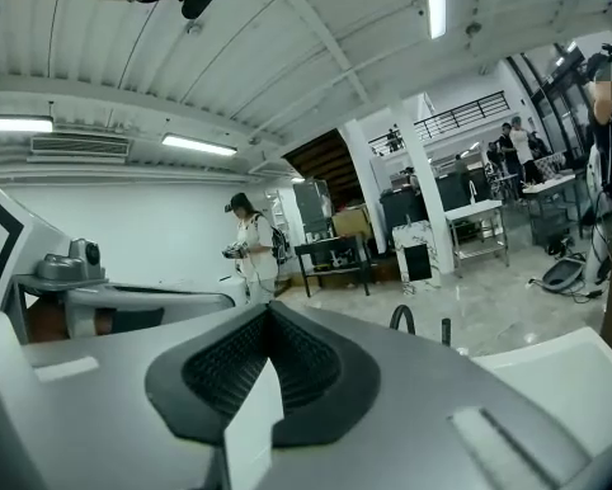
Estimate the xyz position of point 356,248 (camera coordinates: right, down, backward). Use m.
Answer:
(0.673, 0.050, -2.616)

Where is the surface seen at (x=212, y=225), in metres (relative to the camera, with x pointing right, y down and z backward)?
(-1.899, -0.366, -3.615)

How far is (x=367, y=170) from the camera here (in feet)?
11.59

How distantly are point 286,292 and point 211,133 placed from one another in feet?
9.98

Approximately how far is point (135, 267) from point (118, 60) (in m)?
2.80

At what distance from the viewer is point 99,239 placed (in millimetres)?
1879

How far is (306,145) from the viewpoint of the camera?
142.38 inches

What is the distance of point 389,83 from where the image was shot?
2.25 m

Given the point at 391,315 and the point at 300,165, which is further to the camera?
the point at 300,165

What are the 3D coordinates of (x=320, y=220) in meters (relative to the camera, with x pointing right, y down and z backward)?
(0.275, -0.449, -3.549)

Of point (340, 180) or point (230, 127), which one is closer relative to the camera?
point (230, 127)

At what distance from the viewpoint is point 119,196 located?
214.4 cm

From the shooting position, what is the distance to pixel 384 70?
1949 mm

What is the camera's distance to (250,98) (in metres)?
1.91

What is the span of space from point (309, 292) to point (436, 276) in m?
1.81

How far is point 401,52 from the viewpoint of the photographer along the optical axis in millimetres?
1631

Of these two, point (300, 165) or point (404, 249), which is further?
point (300, 165)

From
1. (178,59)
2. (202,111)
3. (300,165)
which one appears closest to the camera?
(178,59)

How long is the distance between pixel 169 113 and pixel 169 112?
0.01 metres

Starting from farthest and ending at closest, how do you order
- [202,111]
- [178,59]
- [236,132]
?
1. [236,132]
2. [202,111]
3. [178,59]

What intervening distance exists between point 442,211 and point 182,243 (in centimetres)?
413.8

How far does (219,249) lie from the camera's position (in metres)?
3.69

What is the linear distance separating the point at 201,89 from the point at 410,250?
304.9 cm
